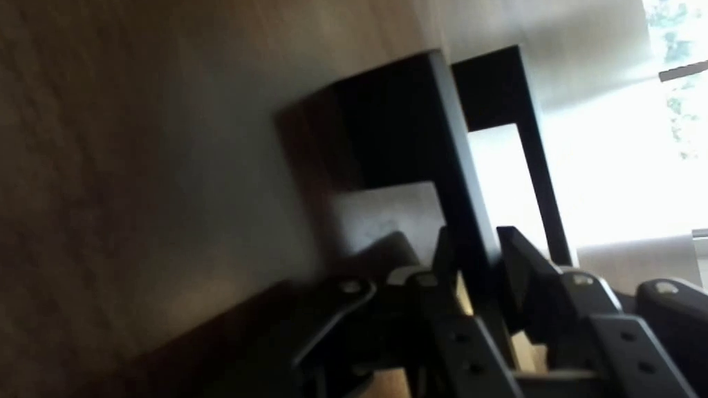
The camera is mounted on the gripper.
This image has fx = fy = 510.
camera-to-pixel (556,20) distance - 36.5 centimeters
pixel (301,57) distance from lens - 16.3 centimeters
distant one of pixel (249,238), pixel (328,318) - pixel (249,238)
